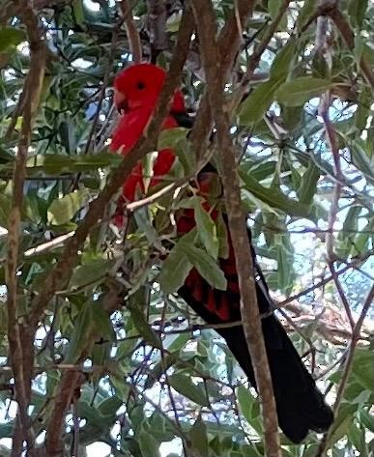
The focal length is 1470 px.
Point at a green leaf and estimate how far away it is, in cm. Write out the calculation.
Location: (70, 163)
Opposite edges: (26, 167), (121, 159)
Apparent size = √((121 − 26)² + (167 − 159)²) = 95 px
Physical size ≈ 8.1 cm
Depth = focal length × physical size ÷ apparent size = 1470 × 8.1 ÷ 95 = 125.3 cm
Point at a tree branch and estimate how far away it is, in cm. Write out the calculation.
Location: (118, 175)
Opposite edges: (34, 323), (190, 15)
Apparent size = √((190 − 34)² + (323 − 15)²) = 345 px
Physical size ≈ 29.1 cm
Depth = focal length × physical size ÷ apparent size = 1470 × 29.1 ÷ 345 = 124.0 cm
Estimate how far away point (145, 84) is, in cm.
184.1
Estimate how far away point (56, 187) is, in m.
1.610
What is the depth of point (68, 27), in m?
1.778
